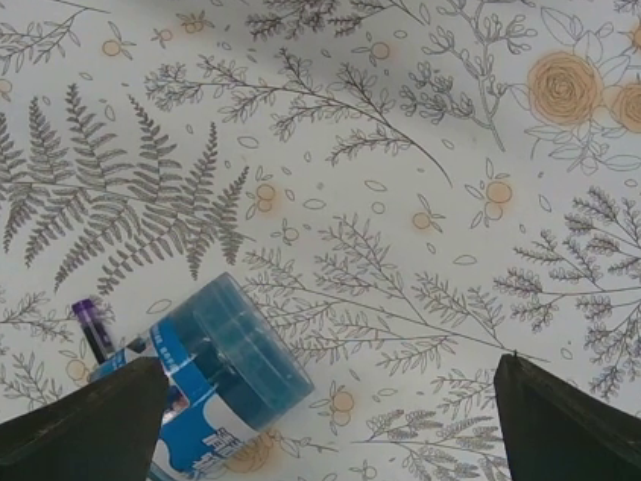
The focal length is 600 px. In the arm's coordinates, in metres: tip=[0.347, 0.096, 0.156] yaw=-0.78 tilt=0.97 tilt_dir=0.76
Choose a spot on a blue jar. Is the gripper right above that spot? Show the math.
Blue jar: pixel (234, 374)
Spot straight below the gripper: (319, 361)
Gap right in the picture ~ -0.033 m
Gap up in the picture ~ -0.004 m
Picture right, in the arm's axes = (cos(yaw), sin(yaw)) = (cos(-0.78), sin(-0.78)) = (0.711, -0.703)
Picture up, in the arm's axes = (-sin(yaw), cos(yaw)) = (0.703, 0.711)
Move = gap right * picture right + gap up * picture up = -0.033 * (0.711, -0.703) + (-0.004) * (0.703, 0.711) = (-0.026, 0.020) m
Goal = tip + move = (0.347, 0.096) + (-0.026, 0.020) = (0.321, 0.116) m
Length of the move = sqrt((-0.026)**2 + 0.020**2) = 0.033 m
Lined up (within 0.02 m)? 0.033 >= 0.02, so no
